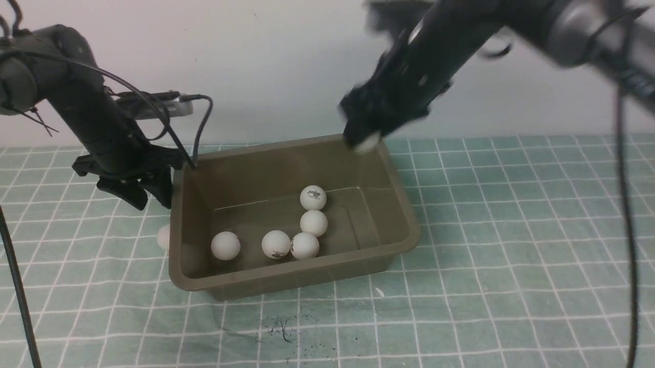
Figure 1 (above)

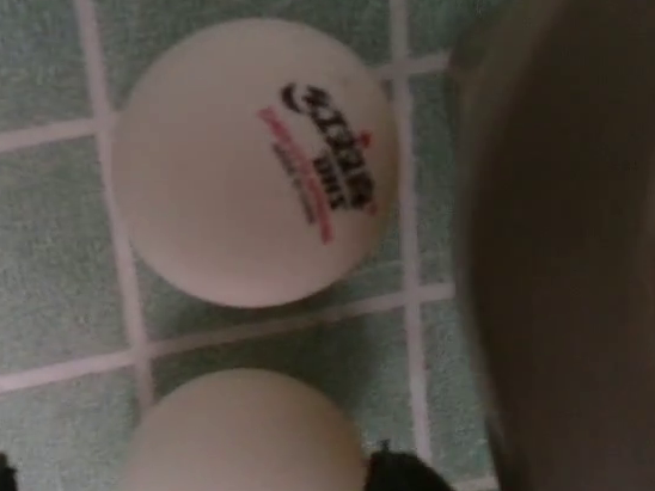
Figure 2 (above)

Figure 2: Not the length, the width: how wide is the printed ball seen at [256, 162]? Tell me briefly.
Best guess: 1.5 inches.

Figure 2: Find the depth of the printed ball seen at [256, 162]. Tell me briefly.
Approximately 5.2 inches.

